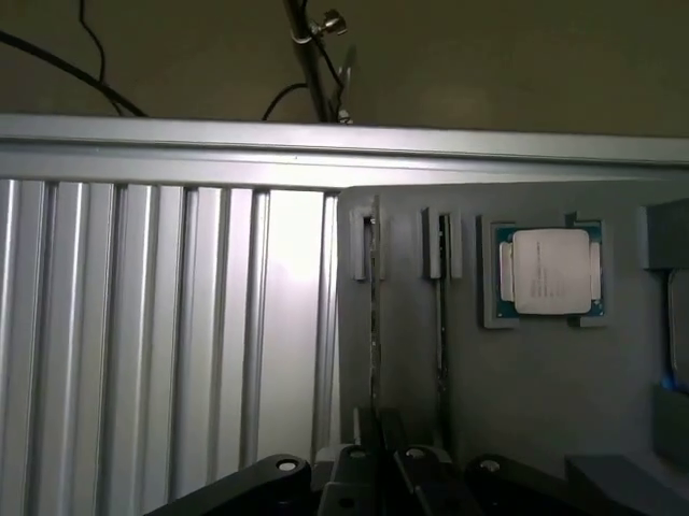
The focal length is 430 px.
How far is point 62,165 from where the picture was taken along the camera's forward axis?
239mm

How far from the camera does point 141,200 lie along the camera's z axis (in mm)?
238

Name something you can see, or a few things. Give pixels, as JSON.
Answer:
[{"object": "ram", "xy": [374, 324]}]

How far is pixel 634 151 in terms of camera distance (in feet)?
0.748

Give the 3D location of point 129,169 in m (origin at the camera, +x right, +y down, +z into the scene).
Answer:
(-0.121, -0.053, 0.237)

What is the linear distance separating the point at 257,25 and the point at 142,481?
3.685 ft

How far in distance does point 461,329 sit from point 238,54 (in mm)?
1076

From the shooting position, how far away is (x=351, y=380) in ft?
0.731

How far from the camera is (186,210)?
0.784ft

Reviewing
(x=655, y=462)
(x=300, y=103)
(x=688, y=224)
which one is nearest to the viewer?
(x=688, y=224)

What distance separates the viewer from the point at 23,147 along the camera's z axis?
0.790 feet

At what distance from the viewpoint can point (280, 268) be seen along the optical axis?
235 mm

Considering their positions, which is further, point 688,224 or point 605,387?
point 605,387

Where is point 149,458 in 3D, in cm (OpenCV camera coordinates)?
(-10.8, 10.9, 23.3)

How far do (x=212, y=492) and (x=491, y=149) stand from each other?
0.691ft

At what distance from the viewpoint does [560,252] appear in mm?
208

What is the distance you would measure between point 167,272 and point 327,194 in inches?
3.94

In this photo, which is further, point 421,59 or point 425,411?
point 421,59
